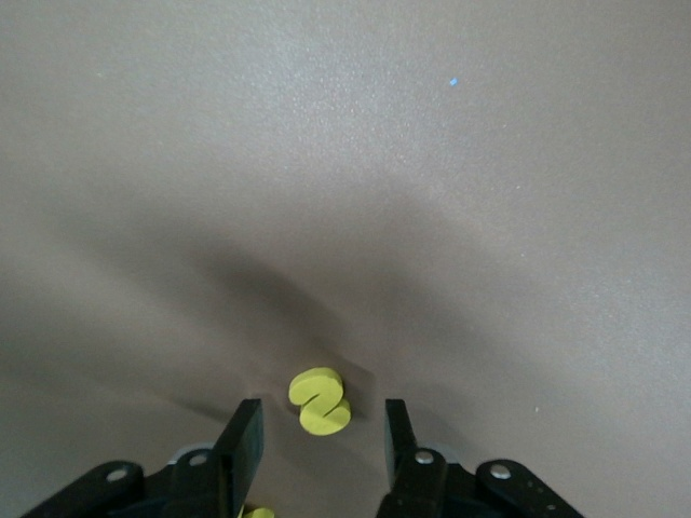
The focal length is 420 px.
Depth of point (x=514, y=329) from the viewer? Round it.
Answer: Approximately 16 centimetres
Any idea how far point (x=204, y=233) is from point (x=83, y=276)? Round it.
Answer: Approximately 5 centimetres
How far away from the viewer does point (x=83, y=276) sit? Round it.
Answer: Approximately 15 centimetres
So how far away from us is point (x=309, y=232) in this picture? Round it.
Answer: Approximately 15 centimetres
